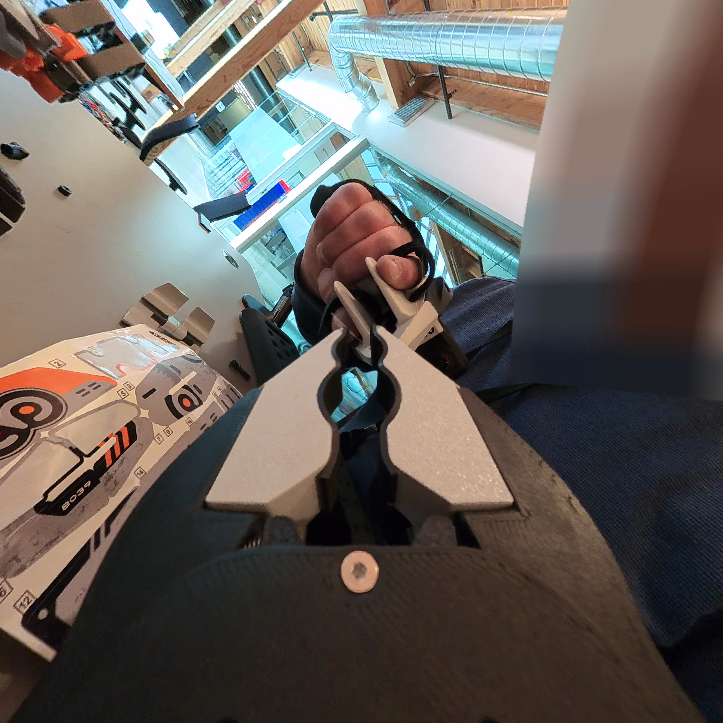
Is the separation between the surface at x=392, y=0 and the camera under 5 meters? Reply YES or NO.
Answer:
YES
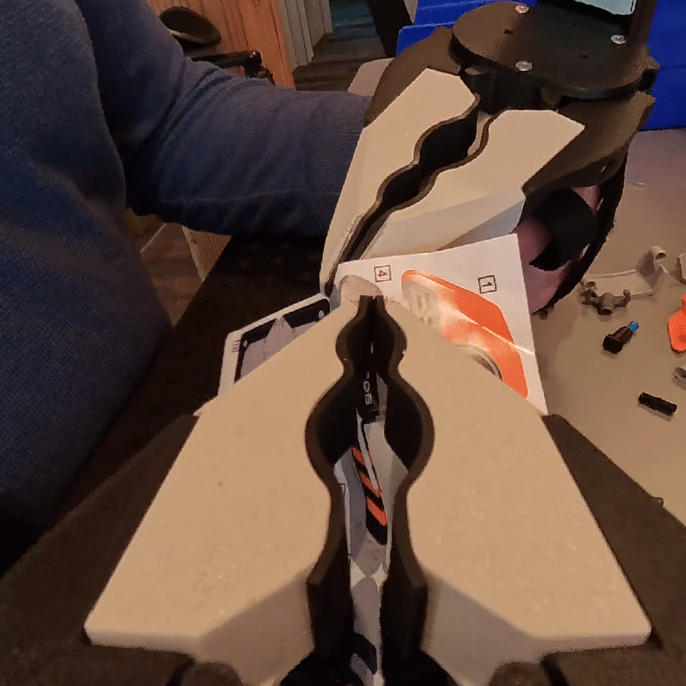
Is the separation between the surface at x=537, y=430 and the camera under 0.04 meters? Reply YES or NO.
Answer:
NO
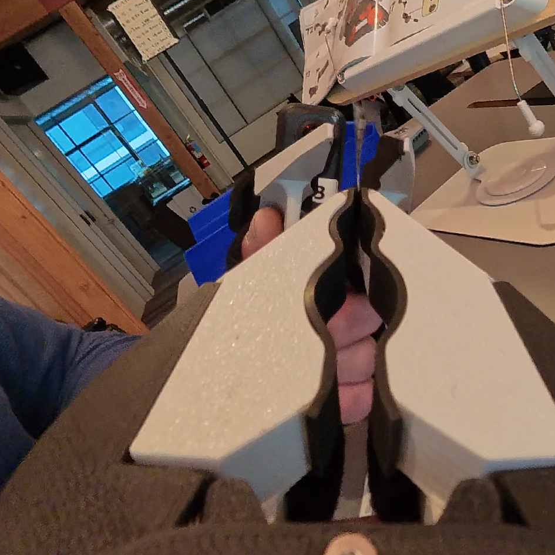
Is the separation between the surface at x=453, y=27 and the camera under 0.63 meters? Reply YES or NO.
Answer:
YES
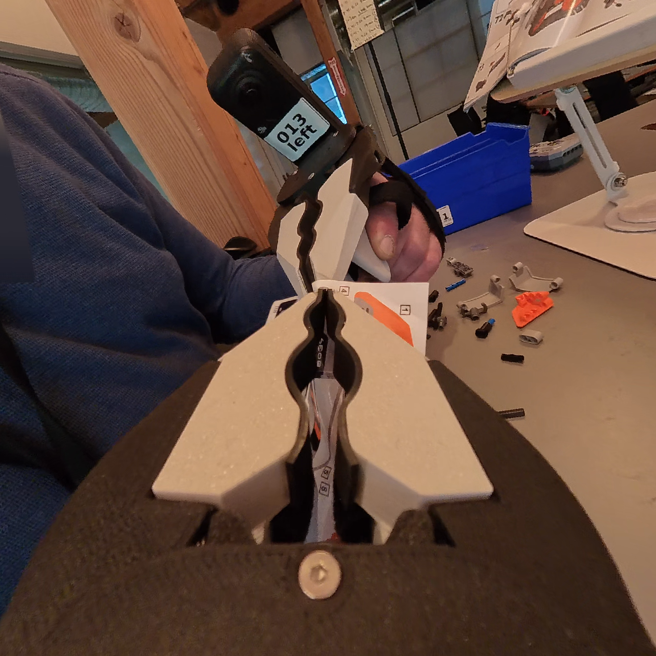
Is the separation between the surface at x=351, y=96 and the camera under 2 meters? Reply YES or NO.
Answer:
NO
